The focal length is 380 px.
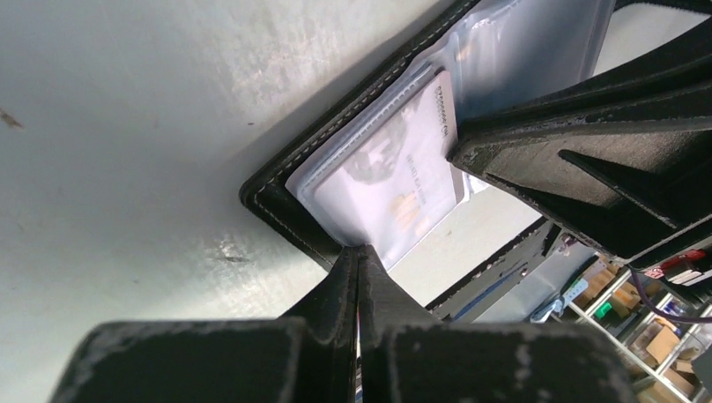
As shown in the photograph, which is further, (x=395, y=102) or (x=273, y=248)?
(x=273, y=248)

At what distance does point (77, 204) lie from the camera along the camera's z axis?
7.9cm

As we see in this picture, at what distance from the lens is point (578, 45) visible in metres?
0.152

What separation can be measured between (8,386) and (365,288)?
0.314 ft

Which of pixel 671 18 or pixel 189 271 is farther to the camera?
pixel 671 18

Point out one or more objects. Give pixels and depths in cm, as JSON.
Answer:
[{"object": "pale credit card", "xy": [392, 168], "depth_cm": 12.4}]

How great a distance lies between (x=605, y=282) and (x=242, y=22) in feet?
15.625

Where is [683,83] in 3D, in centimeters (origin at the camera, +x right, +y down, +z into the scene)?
(10.2, -3.7, 11.5)

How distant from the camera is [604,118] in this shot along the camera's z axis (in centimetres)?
11.7

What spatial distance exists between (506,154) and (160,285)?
0.118 metres

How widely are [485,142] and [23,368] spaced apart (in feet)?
0.486

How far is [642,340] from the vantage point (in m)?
3.568

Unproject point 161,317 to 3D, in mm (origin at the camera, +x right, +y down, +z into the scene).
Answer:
(-60, 36, 117)

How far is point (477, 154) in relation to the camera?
0.134m

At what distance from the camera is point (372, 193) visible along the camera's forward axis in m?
0.125

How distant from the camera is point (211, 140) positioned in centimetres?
8.9

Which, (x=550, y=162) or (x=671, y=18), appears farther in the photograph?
(x=671, y=18)

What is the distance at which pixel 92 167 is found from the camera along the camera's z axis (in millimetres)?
77
